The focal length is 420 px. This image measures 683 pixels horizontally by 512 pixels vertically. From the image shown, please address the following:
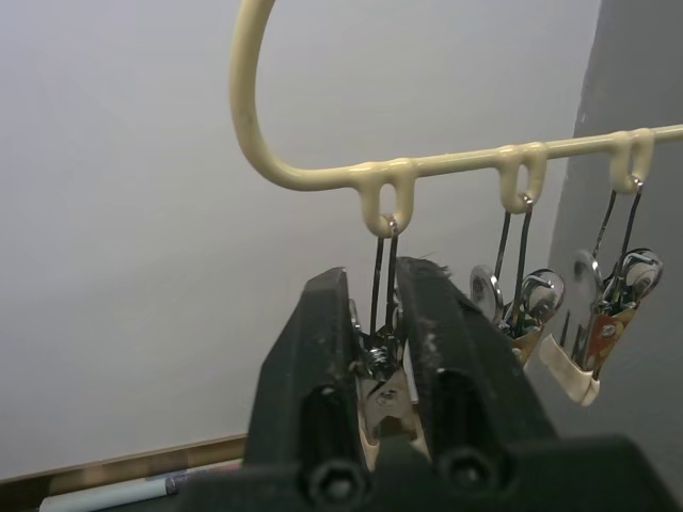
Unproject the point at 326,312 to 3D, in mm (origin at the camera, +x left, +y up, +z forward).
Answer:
(4, -11, 82)

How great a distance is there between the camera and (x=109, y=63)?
637 millimetres

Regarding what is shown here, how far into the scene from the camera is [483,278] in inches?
5.68

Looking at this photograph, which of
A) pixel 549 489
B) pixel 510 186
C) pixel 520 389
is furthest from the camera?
pixel 510 186

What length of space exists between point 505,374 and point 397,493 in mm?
28

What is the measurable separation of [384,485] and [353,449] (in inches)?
0.47

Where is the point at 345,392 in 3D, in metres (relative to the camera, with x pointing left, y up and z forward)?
(0.000, -0.022, 0.067)

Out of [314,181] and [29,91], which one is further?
[29,91]

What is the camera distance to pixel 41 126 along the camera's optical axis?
0.648 m

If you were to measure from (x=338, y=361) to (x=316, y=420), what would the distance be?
1.0 centimetres

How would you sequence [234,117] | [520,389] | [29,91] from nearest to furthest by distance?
[520,389]
[234,117]
[29,91]

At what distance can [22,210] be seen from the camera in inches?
26.84

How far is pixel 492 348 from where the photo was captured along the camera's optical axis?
0.236 ft

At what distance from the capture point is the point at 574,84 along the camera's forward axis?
81.3cm

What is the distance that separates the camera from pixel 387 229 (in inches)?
4.88

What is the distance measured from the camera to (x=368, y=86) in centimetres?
73.2

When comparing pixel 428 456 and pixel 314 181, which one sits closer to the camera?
pixel 428 456

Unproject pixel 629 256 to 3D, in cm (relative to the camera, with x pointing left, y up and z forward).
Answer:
(-9.6, -0.1, 14.2)

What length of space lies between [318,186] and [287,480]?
0.314 feet

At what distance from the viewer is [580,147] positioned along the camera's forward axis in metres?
0.162

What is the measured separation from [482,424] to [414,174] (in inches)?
3.02

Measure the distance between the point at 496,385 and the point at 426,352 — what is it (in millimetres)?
12

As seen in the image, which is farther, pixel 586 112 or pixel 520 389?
pixel 586 112
